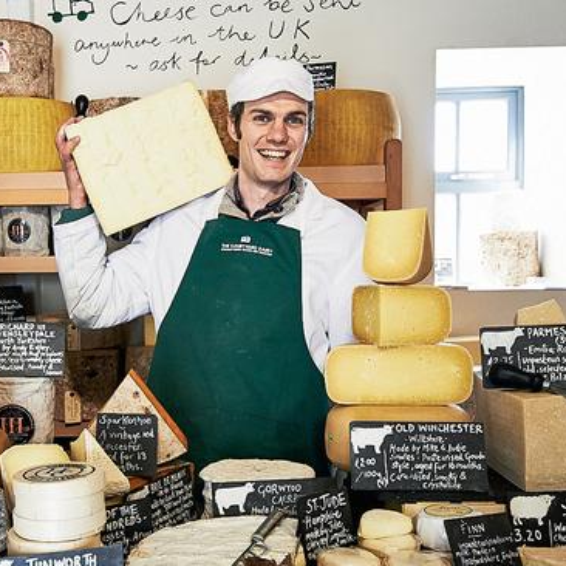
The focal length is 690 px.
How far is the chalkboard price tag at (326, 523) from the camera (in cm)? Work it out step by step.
Opposite edges: (301, 497), (315, 565)
Physical span ≈ 13.1 cm
Span in pixels = √((315 - 301)² + (565 - 497)²) = 69 px
Depth = focal length × physical span / span in pixels = 690 × 13.1 / 69 = 131.0 cm
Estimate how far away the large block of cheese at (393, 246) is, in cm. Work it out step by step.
Opposite edges: (397, 209), (397, 284)
Physical span ≈ 17.0 cm
Span in pixels = 284 - 209 = 75 px
Depth = focal length × physical span / span in pixels = 690 × 17.0 / 75 = 156.4 cm
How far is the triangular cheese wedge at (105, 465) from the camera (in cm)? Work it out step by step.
Opposite edges: (77, 438), (122, 495)
Physical span ≈ 14.0 cm
Span in pixels = √((122 - 77)² + (495 - 438)²) = 73 px
Depth = focal length × physical span / span in pixels = 690 × 14.0 / 73 = 132.3 cm
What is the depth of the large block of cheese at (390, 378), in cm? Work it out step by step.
Opposite edges: (324, 374), (473, 374)
Physical span ≈ 33.9 cm
Span in pixels = 473 - 324 = 149 px
Depth = focal length × physical span / span in pixels = 690 × 33.9 / 149 = 157.0 cm
